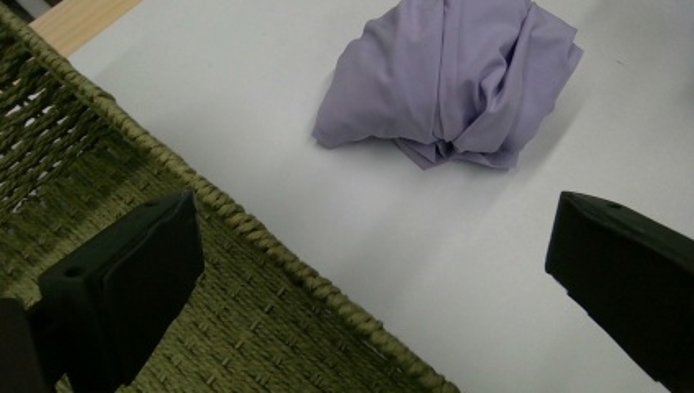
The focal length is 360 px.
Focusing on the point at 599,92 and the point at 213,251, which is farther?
the point at 599,92

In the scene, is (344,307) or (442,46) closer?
(344,307)

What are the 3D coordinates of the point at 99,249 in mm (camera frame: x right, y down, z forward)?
(-45, 10, 64)

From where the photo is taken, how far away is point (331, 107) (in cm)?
24.3

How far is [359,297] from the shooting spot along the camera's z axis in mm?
222

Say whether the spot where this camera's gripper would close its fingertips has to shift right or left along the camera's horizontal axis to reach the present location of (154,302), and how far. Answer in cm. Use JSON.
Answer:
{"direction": "left", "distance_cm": 4.8}

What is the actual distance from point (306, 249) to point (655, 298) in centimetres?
18.9

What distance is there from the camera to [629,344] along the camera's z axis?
7.1cm

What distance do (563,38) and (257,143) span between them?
0.689 feet

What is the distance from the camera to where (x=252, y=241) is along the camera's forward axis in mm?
120

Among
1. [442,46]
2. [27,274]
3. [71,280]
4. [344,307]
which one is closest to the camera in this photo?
[71,280]

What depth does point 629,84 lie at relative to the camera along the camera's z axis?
275mm

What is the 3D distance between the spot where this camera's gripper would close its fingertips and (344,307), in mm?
29

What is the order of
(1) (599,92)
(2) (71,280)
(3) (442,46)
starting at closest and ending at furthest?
(2) (71,280)
(3) (442,46)
(1) (599,92)

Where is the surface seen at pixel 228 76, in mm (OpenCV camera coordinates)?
(-97, -99, 289)

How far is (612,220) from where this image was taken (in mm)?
75

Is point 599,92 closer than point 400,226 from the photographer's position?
No

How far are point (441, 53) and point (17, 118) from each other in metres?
0.256

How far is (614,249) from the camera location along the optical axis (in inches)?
2.84

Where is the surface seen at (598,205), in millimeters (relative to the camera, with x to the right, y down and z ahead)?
(58, 2, 81)

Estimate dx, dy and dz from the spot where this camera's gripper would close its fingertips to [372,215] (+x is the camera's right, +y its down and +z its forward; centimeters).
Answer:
(0.7, 0.5, 12.8)

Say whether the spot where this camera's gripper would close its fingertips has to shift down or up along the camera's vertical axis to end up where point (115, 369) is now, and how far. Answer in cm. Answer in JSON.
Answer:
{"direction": "down", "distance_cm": 2.3}

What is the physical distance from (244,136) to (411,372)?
213 millimetres

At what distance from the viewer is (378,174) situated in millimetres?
253

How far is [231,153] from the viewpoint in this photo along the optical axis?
0.263 m

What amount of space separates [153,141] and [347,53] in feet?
0.528
